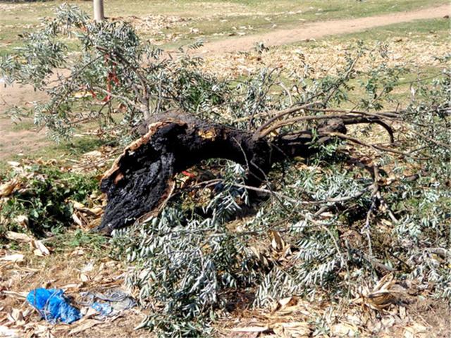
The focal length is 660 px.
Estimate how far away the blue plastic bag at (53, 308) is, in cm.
411.3
